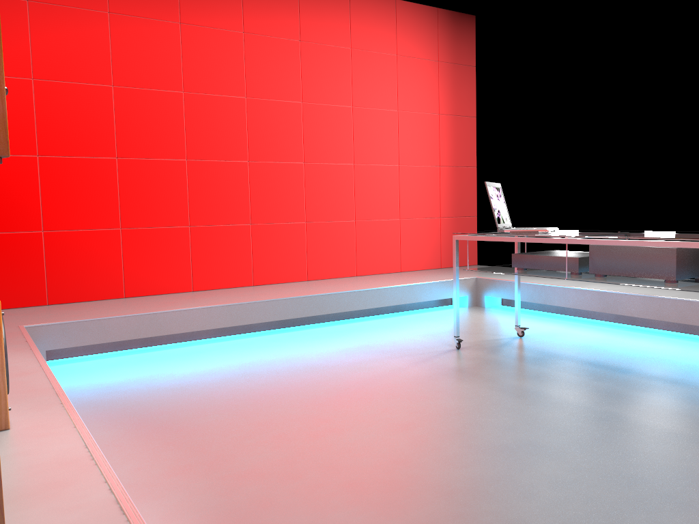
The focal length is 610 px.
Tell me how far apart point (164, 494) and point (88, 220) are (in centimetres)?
287

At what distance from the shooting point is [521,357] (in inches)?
132

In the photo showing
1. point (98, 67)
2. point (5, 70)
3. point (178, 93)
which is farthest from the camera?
point (178, 93)

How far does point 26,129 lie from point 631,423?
3.89 metres

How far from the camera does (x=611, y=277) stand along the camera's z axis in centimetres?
293

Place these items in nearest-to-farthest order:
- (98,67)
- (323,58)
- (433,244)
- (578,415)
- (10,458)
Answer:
(10,458) → (578,415) → (98,67) → (323,58) → (433,244)

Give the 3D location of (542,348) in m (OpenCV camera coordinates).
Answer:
(1.13, 0.51, 3.56)

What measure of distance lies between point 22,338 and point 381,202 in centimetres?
332

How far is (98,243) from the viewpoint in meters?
4.25

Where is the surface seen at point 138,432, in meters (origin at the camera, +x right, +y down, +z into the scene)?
(-0.81, 0.66, 2.33)

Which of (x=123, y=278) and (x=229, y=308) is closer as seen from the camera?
(x=229, y=308)

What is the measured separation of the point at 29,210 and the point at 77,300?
68 cm

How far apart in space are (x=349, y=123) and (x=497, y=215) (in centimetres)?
232

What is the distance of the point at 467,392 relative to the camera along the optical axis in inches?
108

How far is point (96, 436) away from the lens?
231 cm

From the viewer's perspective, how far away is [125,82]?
14.1ft

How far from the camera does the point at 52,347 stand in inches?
134

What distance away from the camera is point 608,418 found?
92.8 inches

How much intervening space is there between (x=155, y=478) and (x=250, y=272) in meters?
3.03

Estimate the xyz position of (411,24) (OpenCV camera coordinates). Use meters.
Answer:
(0.58, -2.21, 5.62)

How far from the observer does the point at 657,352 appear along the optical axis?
3.39 metres

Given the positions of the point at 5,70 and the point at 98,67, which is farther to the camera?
the point at 98,67

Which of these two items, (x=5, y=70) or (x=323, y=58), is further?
(x=323, y=58)
